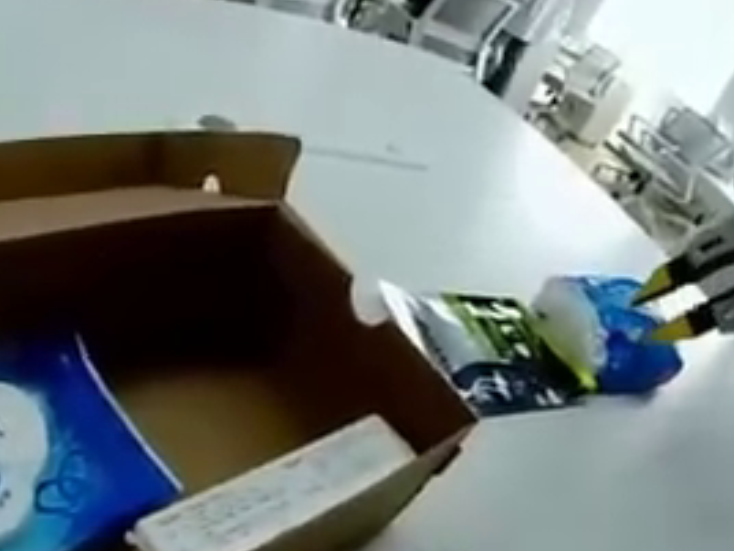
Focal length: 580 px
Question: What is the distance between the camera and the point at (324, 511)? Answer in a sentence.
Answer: The depth of the point at (324, 511) is 19.6 cm.

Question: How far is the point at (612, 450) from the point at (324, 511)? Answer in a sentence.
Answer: Going straight from the point at (612, 450) to the point at (324, 511) covers 28.9 cm.

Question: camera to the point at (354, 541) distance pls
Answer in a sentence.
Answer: From the viewpoint of this photo, the point at (354, 541) is 25.4 cm away.

